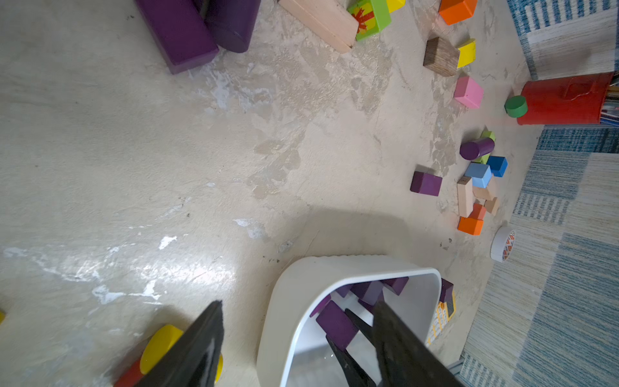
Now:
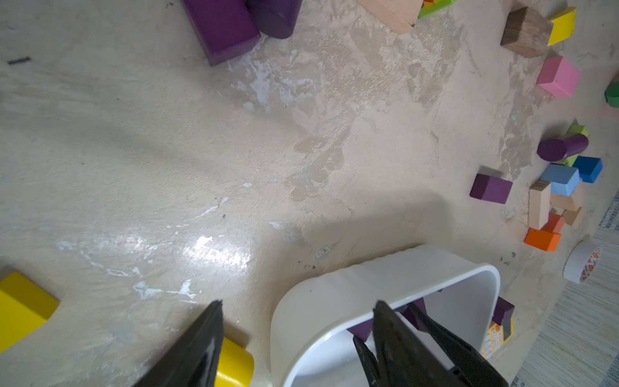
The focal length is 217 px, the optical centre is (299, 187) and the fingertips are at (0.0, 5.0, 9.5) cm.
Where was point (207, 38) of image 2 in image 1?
[168, 49]
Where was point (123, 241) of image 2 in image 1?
[81, 244]
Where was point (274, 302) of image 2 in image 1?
[241, 298]
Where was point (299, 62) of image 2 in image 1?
[255, 74]
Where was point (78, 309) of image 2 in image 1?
[28, 321]
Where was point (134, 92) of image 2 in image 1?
[93, 96]
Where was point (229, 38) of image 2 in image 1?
[189, 50]
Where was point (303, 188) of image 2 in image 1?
[265, 187]
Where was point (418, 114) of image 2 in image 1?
[362, 120]
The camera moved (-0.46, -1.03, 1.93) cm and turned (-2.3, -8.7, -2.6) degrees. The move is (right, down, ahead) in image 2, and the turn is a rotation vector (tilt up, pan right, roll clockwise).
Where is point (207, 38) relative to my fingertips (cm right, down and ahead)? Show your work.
Match in image 1: (168, 49)
Lens distortion: small
Without the rotation = (168, 49) rotated by (2.3, 8.7, 2.6) degrees = (213, 42)
Disparity in x = 213 - 207 = 6 px, too small to triangulate
Estimated depth: about 11.2 cm
Right of the camera: about -4.7 cm
Down from the camera: about -7.2 cm
Offset = (right, down, depth) - fingertips = (-4.7, -7.2, 11.2) - (0.0, 5.0, 9.5) = (-4.7, -12.2, 1.7) cm
Between the fingers? no
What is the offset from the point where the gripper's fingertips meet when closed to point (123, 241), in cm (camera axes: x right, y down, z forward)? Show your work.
Match in image 1: (81, 244)
Lens distortion: small
Without the rotation = (81, 244) rotated by (2.3, 8.7, 2.6) degrees = (138, 220)
Disparity in y = 220 - 241 = -21 px
Pixels from centre = 220 - 187 = 33 px
Depth = (focal length * move down - pixels from centre * move ahead) / disparity = (217 * (-1.03) - 33 * 1.93) / (-21) = (-223.51 - 63.69) / (-21) = -287.2 / (-21) = 13.7 cm
Right of the camera: about -11.1 cm
Down from the camera: about 3.2 cm
Offset = (right, down, depth) - fingertips = (-11.1, 3.2, 13.7) - (0.0, 5.0, 9.5) = (-11.1, -1.8, 4.2) cm
Between the fingers? no
